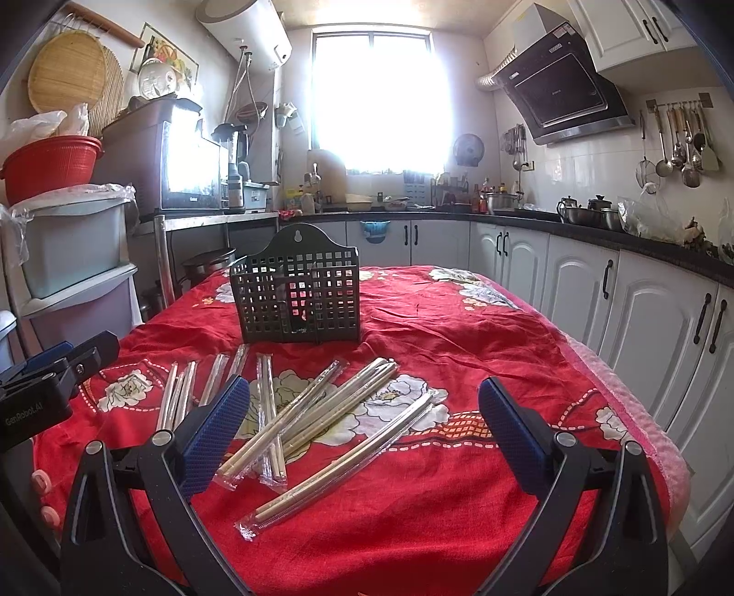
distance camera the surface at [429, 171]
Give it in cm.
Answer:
~213.4 cm
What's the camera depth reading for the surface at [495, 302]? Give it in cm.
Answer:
~51.0 cm
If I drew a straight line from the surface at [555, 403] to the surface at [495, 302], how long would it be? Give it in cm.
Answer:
~31.8 cm
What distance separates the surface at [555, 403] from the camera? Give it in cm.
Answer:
~21.6 cm
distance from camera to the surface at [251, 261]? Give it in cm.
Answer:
~41.3 cm
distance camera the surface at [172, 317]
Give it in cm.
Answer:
~47.5 cm
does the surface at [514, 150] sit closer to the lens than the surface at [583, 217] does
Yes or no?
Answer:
no
